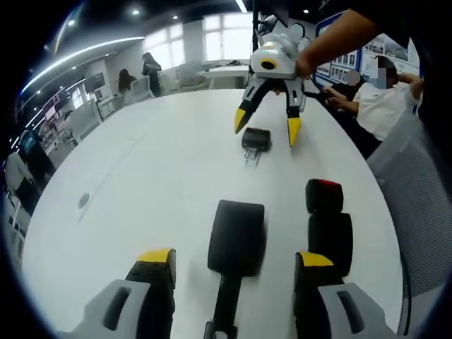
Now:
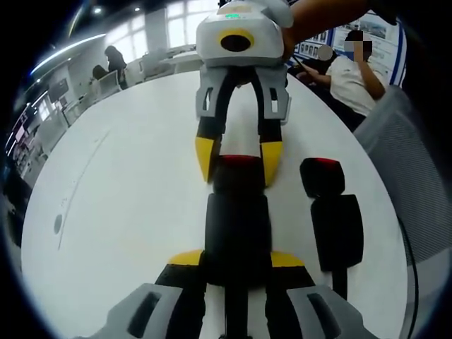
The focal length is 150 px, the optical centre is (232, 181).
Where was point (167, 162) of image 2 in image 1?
[193, 166]
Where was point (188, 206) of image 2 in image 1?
[204, 203]
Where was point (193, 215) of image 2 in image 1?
[207, 210]
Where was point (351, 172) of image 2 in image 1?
[356, 196]
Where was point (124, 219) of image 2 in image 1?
[149, 205]
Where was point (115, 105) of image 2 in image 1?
[151, 110]
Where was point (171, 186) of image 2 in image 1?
[194, 186]
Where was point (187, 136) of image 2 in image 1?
[213, 148]
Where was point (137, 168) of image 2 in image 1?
[167, 167]
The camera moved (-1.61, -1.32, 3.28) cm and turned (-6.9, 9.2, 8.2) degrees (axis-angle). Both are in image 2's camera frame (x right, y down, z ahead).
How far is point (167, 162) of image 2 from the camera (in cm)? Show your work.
Match in image 1: (193, 166)
Lens distortion: too large to triangulate
Depth by eye ≈ 18.9 cm
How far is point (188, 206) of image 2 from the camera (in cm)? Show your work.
Match in image 1: (204, 203)
Lens distortion: small
Corrected for the turn = (204, 203) rotated by (6.9, -9.2, -8.2) degrees = (181, 191)
Disparity in y = 191 - 206 = -15 px
Pixels from centre = 191 - 181 = 10 px
Depth = (focal length * move down - pixels from centre * move ahead) / disparity = (150 * (-1.32) - 10 * 3.28) / (-15) = (-198 - 32.8) / (-15) = -230.8 / (-15) = 15.4 cm
